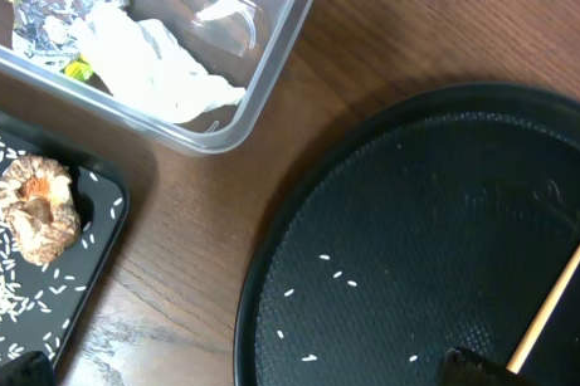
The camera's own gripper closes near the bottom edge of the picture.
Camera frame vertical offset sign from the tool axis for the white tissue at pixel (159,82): up
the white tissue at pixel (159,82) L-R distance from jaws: left by 5 cm
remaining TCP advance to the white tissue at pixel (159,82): 19 cm
